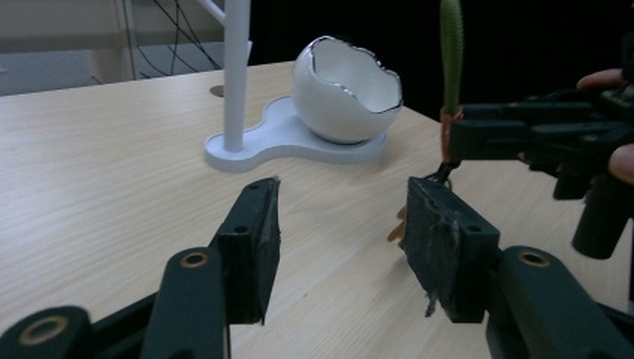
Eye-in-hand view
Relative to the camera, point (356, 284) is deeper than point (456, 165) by 36 mm.
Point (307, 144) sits 379 mm from the camera.
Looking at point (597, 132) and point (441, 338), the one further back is point (441, 338).
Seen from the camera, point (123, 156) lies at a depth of 322 mm.
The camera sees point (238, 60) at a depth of 287 mm.
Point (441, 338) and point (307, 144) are 238 mm apart.
